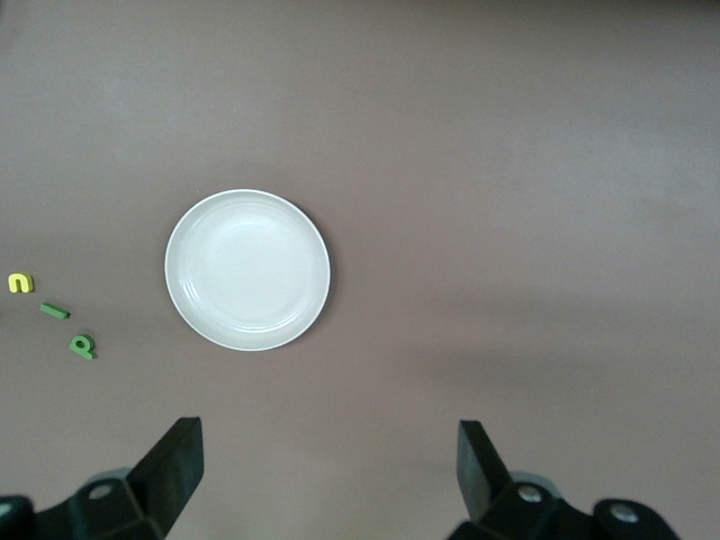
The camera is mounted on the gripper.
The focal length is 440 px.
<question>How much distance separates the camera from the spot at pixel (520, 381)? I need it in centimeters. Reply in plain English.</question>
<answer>Looks like 58.1 centimetres.</answer>
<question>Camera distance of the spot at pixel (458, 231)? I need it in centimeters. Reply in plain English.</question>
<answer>Approximately 54.2 centimetres.</answer>
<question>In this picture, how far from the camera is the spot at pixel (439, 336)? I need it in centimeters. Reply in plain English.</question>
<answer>It's roughly 56.8 centimetres from the lens.</answer>
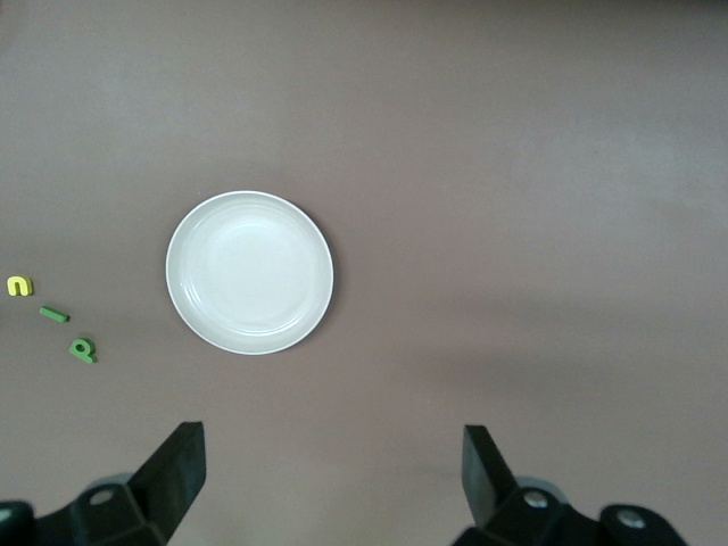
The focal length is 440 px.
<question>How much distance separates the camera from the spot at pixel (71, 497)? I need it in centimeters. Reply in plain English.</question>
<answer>Looks like 60.4 centimetres.</answer>
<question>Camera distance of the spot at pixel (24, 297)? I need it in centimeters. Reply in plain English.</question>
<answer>Approximately 54.8 centimetres.</answer>
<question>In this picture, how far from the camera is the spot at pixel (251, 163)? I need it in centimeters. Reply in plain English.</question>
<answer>It's roughly 52.0 centimetres from the lens.</answer>
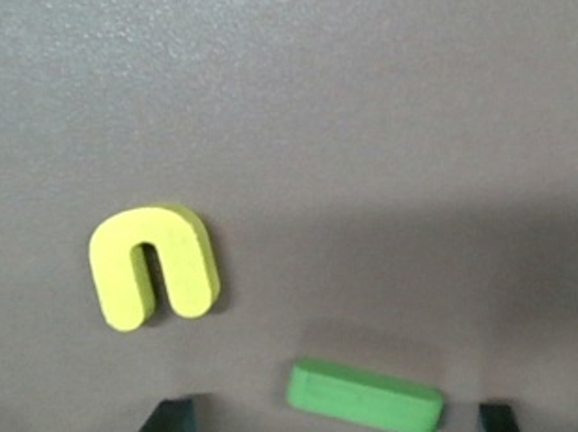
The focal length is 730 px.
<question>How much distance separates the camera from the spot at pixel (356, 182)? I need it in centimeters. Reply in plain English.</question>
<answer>Looks like 15.2 centimetres.</answer>
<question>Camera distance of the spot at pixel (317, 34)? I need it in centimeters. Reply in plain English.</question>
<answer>Approximately 14.9 centimetres.</answer>
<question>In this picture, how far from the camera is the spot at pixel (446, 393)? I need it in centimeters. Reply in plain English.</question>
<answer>It's roughly 15.5 centimetres from the lens.</answer>
